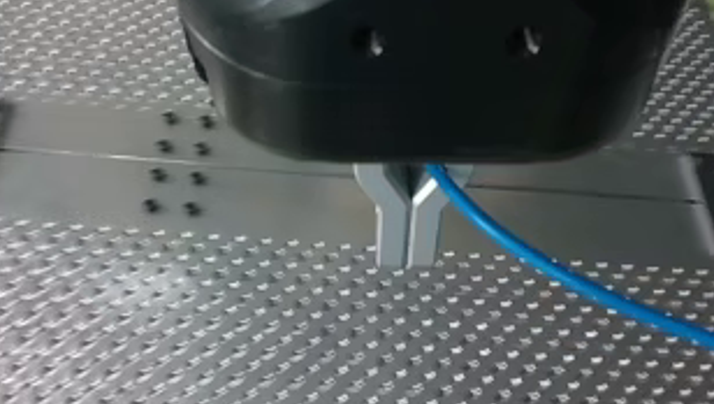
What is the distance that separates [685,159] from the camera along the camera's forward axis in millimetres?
618

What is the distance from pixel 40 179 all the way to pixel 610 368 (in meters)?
0.446

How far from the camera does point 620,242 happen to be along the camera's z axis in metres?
0.561

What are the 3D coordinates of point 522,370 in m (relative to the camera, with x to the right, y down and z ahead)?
(0.116, 0.118, 0.491)

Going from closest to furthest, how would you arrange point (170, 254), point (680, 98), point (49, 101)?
point (170, 254)
point (49, 101)
point (680, 98)

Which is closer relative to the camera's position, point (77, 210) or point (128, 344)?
point (128, 344)

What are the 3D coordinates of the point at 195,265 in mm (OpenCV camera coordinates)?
(-118, 47, 514)

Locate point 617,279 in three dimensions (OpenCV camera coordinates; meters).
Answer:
(0.200, 0.060, 0.540)

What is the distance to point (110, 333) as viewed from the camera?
478 mm

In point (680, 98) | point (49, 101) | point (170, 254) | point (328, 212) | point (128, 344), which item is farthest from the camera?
point (680, 98)

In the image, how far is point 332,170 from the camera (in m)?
0.577

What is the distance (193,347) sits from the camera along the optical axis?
477 millimetres

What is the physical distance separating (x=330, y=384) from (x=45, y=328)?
197 mm

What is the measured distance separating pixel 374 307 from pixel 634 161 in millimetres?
275

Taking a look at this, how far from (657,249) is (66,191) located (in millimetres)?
464

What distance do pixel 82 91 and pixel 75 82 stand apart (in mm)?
14

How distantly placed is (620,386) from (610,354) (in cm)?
2.4

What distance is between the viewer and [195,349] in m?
0.476

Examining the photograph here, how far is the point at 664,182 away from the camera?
1.977 feet

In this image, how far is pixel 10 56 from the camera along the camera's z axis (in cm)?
61.7

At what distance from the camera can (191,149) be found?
57.6 centimetres

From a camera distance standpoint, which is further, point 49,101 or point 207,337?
point 49,101

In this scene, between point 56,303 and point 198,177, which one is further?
point 198,177
